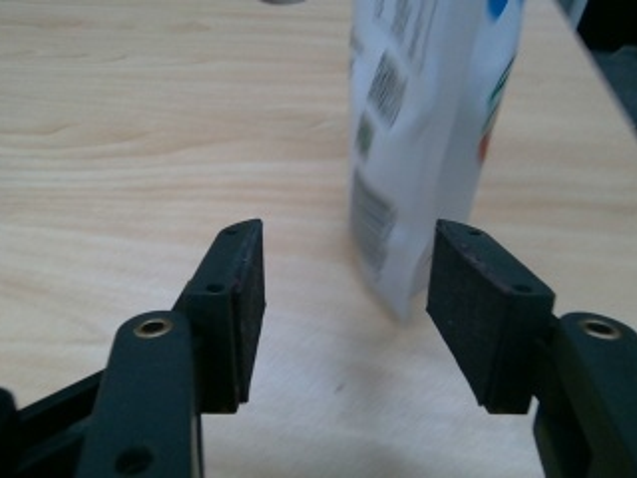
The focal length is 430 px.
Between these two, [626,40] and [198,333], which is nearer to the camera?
[198,333]

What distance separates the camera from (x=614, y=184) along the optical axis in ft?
0.690

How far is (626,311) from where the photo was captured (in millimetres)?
159

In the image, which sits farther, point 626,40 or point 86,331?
point 626,40

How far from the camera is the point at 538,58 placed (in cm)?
30.8

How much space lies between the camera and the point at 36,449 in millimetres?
60

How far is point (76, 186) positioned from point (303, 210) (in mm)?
117

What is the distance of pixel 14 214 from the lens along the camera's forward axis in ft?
0.662

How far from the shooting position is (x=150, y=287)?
0.556 feet

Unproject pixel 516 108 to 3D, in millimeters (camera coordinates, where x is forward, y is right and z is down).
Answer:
(261, 119, -79)

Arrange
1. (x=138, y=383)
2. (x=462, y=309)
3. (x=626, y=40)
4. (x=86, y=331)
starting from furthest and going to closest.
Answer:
1. (x=626, y=40)
2. (x=86, y=331)
3. (x=462, y=309)
4. (x=138, y=383)

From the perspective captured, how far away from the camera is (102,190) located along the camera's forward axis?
21.3 centimetres

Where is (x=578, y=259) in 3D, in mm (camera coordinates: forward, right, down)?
(176, 105, 9)

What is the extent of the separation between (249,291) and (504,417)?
95 millimetres

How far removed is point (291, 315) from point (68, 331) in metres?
0.082

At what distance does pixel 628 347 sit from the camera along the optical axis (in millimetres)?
63

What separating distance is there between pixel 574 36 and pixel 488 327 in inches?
13.86
